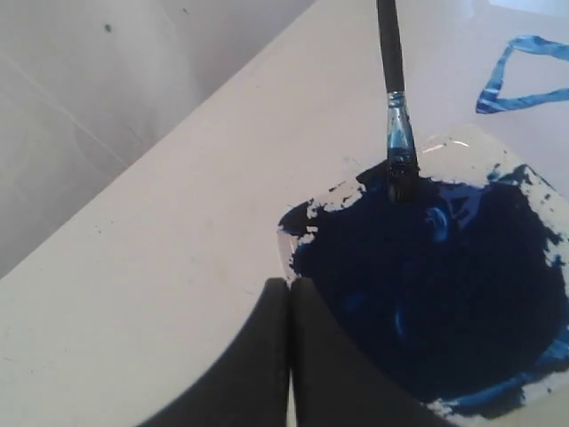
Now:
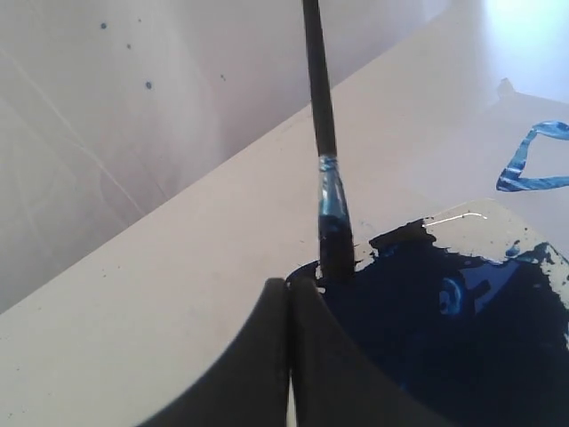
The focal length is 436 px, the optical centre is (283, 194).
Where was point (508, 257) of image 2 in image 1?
[490, 181]
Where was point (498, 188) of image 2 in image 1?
[477, 110]
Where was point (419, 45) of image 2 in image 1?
out of view
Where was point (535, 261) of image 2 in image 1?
[515, 182]
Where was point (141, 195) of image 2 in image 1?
[120, 146]
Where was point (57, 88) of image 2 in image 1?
[13, 43]
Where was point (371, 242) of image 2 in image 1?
[358, 178]
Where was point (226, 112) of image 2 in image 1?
[195, 50]
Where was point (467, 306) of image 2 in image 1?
[452, 231]
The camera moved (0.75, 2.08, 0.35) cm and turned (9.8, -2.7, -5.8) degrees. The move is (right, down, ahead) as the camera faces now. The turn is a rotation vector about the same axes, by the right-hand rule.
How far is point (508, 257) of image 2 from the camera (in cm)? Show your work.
Same point in image 1: (490, 181)
Lens distortion: small
Corrected for the turn = (490, 181) rotated by (-9.8, 2.7, 5.8) degrees = (515, 279)
Shift in y = 279 - 257 = 22 px
Pixels from centre = 279 - 194 = 85 px
Depth = (focal length × move down - pixels from centre × move ahead) / shift = (436 × 2.08 - 85 × 0.35) / 22 = (906.88 - 29.75) / 22 = 877.13 / 22 = 39.9 cm
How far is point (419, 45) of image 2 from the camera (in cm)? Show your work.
Same point in image 1: out of view, so can't triangulate
Depth ≈ 85.3 cm
